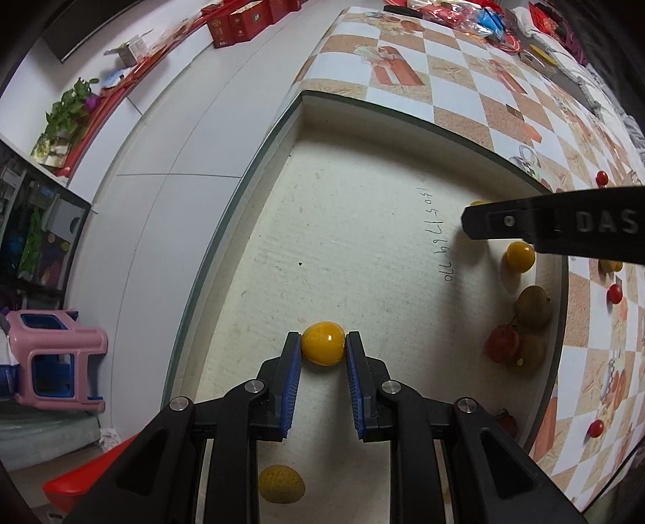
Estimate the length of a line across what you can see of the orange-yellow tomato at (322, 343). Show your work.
True size ≈ 2.2 cm
Endpoints: (321, 366), (324, 321)
Apparent size = √((324 − 321)² + (366 − 321)²) = 45 px
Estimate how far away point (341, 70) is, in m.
0.184
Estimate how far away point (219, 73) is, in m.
0.979
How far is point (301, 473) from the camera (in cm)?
11.3
